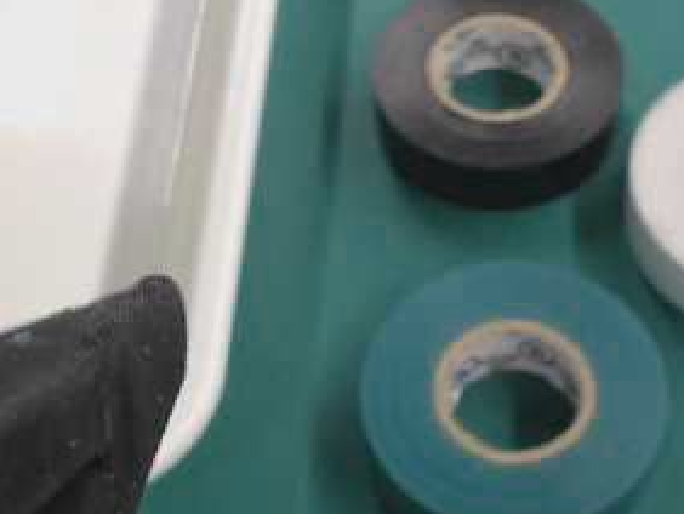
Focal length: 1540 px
direct distance the spot at (483,243)–the spot at (428,270) (inches)	0.6
depth at the spot at (287,340) (inches)	15.1
viewer distance to the spot at (593,379) (inches)	13.9
the spot at (483,243) distance to camera (inches)	15.6
the spot at (559,350) camera range (inches)	14.1
